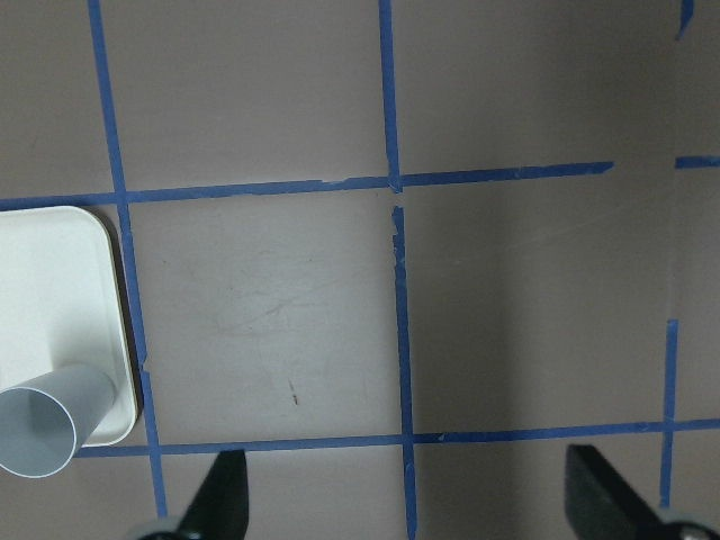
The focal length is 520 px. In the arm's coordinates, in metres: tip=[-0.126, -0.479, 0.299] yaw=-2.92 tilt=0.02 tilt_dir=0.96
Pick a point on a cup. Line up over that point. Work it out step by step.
Cup: at (34, 441)
Going straight down, the gripper lands at: (385, 292)
Error right in the image ≈ -0.299 m
Error up in the image ≈ -0.113 m
Image right, in the arm's axes = (cos(yaw), sin(yaw)) = (cos(-2.92), sin(-2.92)) = (-0.976, -0.220)
Image up, in the arm's axes = (-sin(yaw), cos(yaw)) = (0.220, -0.976)
Move = error right × image right + error up × image up = -0.299 × (-0.976, -0.220) + (-0.113) × (0.220, -0.976) = (0.267, 0.176) m
Goal = tip + move = (-0.126, -0.479) + (0.267, 0.176) = (0.141, -0.303) m
Length of the move = √(0.267² + 0.176²) = 0.320 m
Already lined up (within 0.02 m)? 0.320 ≥ 0.02, so no
